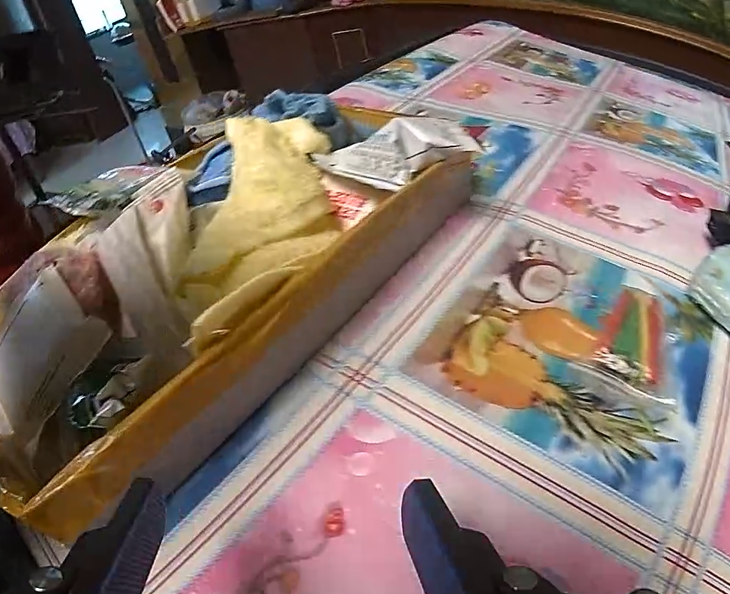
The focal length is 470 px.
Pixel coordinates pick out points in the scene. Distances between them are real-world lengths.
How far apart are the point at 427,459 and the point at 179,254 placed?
13.4 cm

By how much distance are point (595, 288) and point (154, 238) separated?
214 mm

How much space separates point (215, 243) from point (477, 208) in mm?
159

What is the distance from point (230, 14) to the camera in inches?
59.40

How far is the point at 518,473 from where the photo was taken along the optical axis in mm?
150

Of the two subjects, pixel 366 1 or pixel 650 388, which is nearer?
pixel 650 388

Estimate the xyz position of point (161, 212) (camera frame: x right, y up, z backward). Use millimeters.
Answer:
(-98, 44, -213)

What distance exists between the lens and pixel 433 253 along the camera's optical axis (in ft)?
0.803

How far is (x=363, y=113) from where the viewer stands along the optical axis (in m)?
0.295

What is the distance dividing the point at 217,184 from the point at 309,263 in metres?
0.114

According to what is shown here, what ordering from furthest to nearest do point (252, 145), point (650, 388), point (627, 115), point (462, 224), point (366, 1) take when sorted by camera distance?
point (366, 1) → point (627, 115) → point (462, 224) → point (252, 145) → point (650, 388)

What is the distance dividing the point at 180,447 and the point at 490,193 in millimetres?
230

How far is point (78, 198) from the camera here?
232 millimetres

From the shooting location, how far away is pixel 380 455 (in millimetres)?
162

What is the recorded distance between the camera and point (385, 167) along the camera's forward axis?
8.98 inches

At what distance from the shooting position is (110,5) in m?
3.602

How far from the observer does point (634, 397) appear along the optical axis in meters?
0.164

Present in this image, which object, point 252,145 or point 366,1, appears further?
point 366,1

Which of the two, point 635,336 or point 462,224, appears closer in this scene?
point 635,336

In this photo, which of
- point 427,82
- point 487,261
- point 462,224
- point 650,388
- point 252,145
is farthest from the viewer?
point 427,82

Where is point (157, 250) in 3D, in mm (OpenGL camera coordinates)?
(-92, 23, -195)

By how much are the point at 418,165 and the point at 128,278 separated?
0.147m

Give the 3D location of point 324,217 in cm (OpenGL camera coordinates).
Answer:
(-1.8, 3.6, -21.1)
